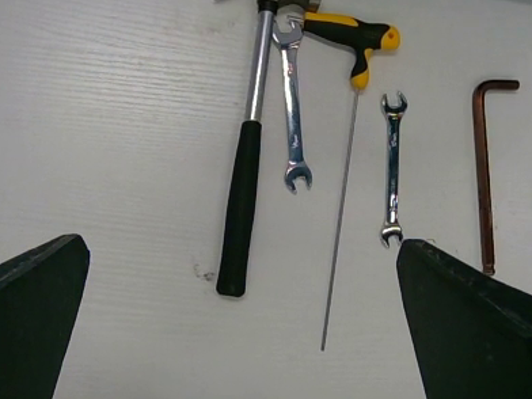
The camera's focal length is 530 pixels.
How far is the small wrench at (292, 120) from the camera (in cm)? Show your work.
Real span: about 11.3 cm
Edges: (288, 32), (296, 178)
Span in pixels = sqrt((296 - 288)^2 + (178 - 32)^2) = 146 px
Distance from the camera = focal length * real span / span in pixels = 530 * 11.3 / 146 = 41.0 cm
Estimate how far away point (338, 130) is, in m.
0.41
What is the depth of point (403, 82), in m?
0.42
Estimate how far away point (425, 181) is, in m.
0.42
